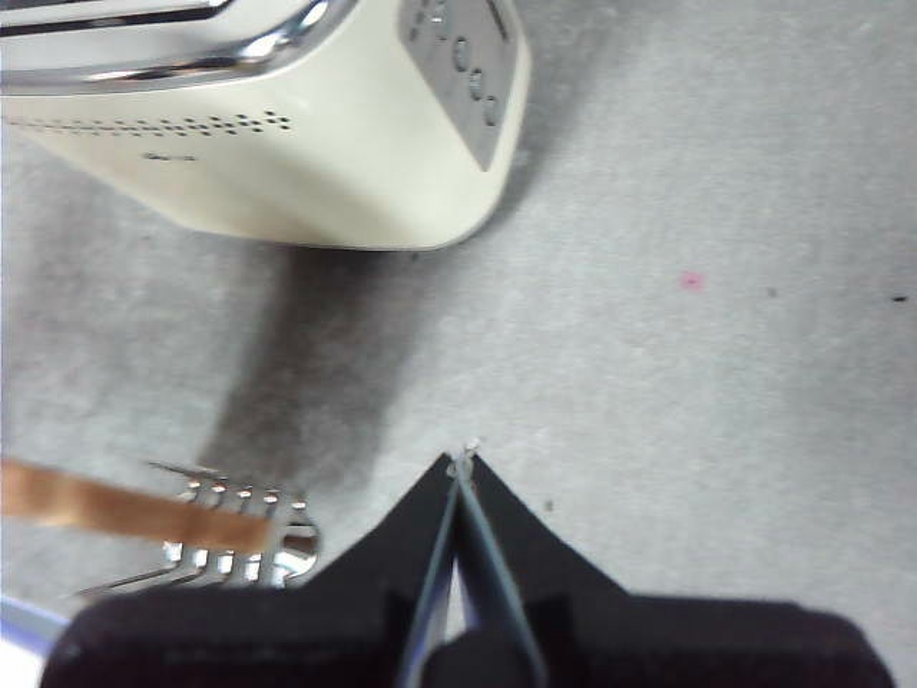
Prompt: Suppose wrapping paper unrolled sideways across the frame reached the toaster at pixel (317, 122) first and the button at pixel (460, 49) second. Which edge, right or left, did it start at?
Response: Left

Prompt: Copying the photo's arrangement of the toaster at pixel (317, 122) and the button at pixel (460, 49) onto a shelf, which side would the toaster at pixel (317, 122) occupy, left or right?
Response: Left

